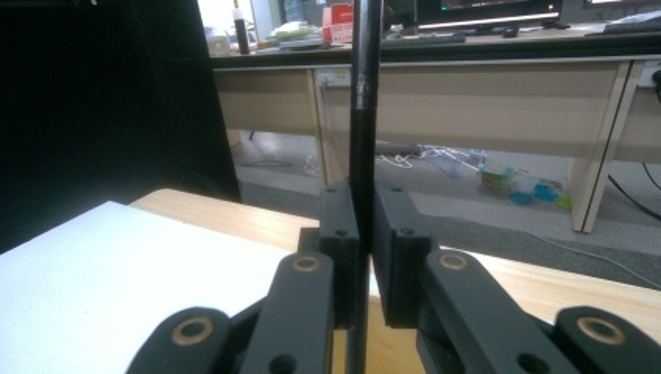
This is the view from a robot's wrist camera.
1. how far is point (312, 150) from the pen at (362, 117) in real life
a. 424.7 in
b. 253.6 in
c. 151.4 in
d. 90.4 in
d. 90.4 in
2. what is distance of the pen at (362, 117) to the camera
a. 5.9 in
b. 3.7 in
b. 3.7 in
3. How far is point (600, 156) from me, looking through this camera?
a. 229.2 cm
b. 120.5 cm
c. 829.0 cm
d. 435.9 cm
b. 120.5 cm
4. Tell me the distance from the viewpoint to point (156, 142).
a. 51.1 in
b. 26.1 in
a. 51.1 in
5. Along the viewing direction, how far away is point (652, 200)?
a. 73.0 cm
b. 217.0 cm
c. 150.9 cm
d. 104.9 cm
c. 150.9 cm
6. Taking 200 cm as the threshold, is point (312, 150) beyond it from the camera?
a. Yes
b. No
a. Yes
